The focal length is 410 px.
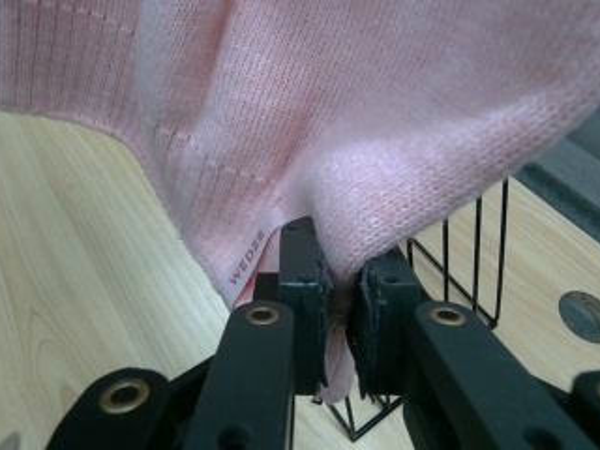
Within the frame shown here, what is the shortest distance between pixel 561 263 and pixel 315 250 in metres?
0.39

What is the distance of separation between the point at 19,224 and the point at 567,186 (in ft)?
4.71

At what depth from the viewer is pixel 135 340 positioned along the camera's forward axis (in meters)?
0.32

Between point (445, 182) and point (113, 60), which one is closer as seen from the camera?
point (445, 182)

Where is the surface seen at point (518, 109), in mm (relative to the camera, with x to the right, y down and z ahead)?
(38, -20, 71)

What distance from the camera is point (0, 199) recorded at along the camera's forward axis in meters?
0.39

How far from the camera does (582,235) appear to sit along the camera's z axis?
16.22 inches

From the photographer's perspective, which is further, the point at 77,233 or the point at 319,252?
the point at 77,233

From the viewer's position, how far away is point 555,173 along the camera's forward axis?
131.5 centimetres

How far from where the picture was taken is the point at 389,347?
7.8cm

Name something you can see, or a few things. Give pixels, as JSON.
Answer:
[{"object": "fabric", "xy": [321, 92]}, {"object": "wire rack", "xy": [462, 254]}]

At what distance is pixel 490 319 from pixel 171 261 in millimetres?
281

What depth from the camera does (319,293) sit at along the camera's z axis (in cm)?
7.7

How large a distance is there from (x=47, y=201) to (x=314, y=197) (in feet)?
1.25

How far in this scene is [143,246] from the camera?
367 mm

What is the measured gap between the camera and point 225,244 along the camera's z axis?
0.16 metres

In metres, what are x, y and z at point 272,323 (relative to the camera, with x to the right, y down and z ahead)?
(-0.004, 0.016, 0.067)

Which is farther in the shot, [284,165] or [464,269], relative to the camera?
[464,269]
